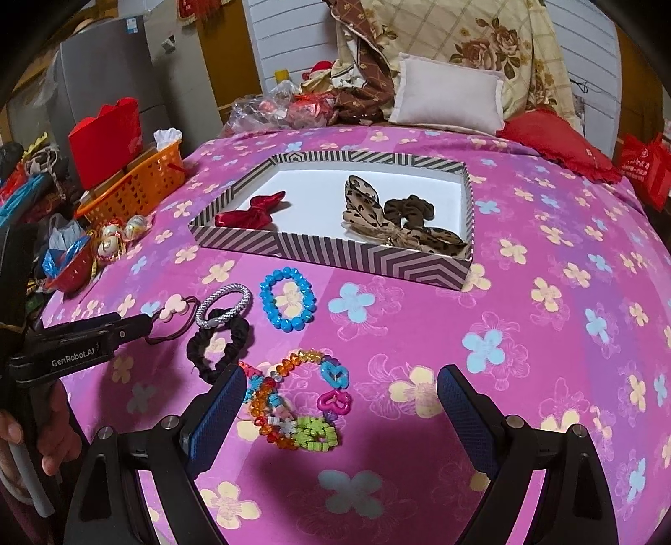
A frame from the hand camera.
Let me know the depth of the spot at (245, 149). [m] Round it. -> 0.62 m
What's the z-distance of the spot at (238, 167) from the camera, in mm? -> 523 mm
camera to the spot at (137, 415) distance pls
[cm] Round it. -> 17 cm
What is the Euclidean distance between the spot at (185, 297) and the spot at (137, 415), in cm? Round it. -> 14 cm
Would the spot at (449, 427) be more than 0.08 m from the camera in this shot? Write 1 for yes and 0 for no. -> 1
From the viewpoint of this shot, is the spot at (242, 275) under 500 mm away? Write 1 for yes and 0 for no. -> 1
